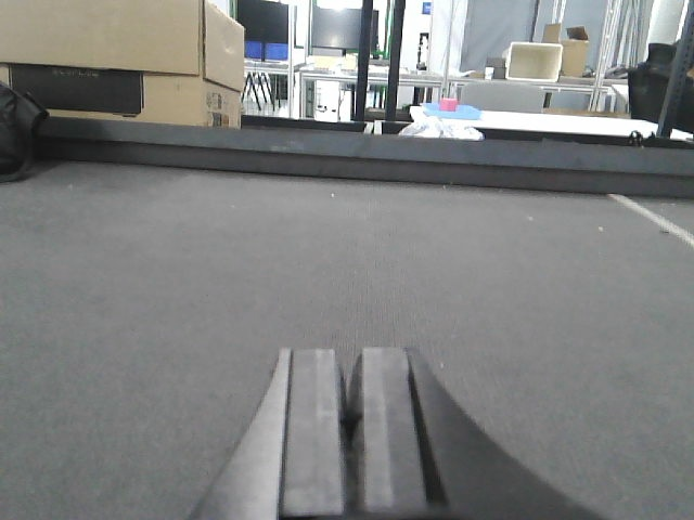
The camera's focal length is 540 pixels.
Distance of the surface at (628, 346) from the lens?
45.1 centimeters.
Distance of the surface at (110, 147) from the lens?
95.0 centimeters.
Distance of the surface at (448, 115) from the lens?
211.6 centimeters.
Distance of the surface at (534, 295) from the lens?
53.4 centimeters.
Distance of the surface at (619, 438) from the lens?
34.6 centimeters.
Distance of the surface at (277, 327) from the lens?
45.2 centimeters.
